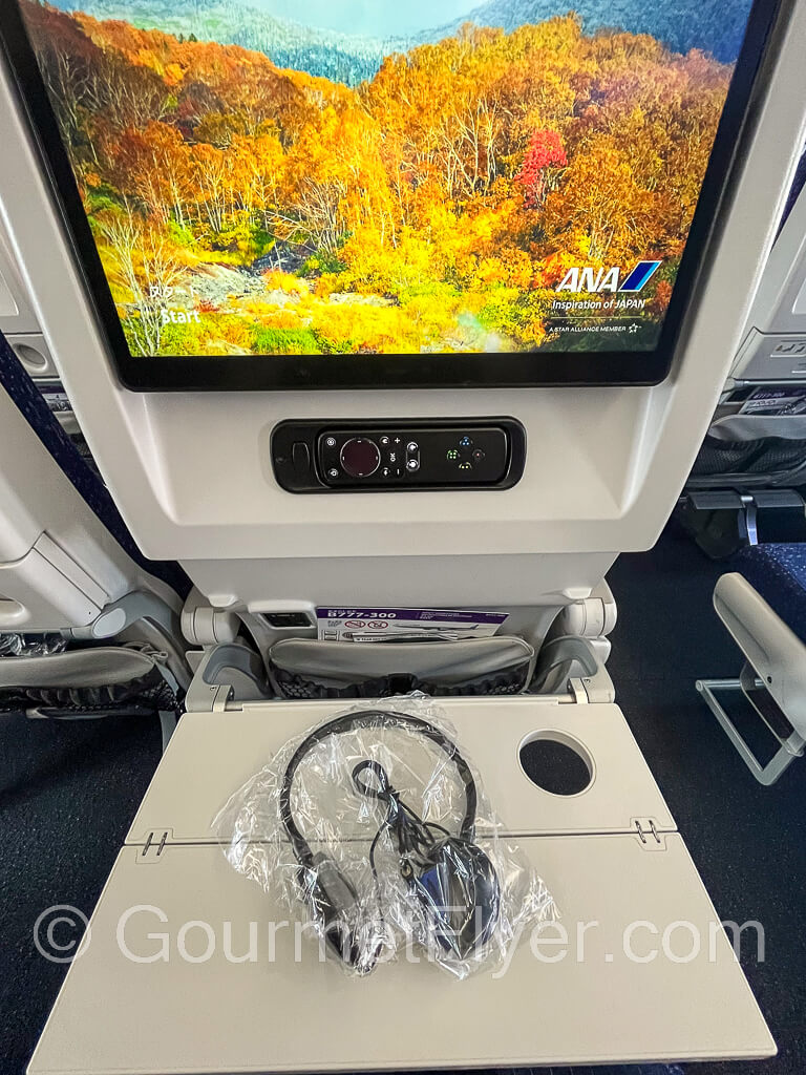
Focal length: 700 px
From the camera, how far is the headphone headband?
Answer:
approximately 52.5 centimeters
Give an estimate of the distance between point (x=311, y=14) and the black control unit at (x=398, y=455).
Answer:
approximately 23.1 centimeters
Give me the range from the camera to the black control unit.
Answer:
approximately 44.8 centimeters
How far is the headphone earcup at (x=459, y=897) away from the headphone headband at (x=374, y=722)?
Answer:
approximately 14.0 centimeters
